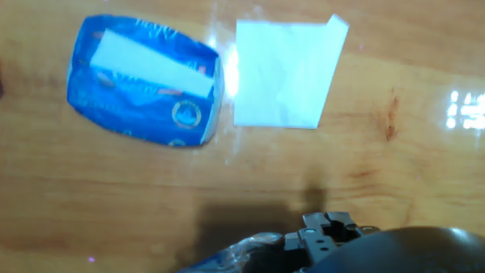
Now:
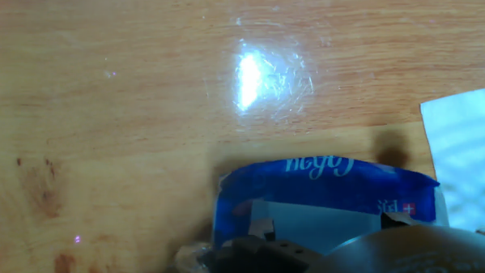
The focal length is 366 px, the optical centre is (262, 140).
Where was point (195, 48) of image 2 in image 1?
out of view
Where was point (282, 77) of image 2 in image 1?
out of view
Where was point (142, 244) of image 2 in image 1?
[35, 55]
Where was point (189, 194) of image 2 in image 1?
[75, 33]
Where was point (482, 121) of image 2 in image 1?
[271, 45]
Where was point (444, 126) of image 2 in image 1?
[248, 41]
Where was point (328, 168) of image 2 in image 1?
[162, 31]
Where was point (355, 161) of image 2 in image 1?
[178, 32]
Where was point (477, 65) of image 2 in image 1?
[277, 10]
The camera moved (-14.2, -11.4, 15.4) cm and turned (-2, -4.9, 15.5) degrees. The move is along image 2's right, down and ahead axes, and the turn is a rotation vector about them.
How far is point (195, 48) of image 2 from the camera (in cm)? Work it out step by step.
Same point in image 1: out of view, so can't triangulate
Depth by eye ≈ 25.4 cm
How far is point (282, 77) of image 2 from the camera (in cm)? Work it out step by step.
Same point in image 1: out of view, so can't triangulate
Depth by eye ≈ 25.7 cm
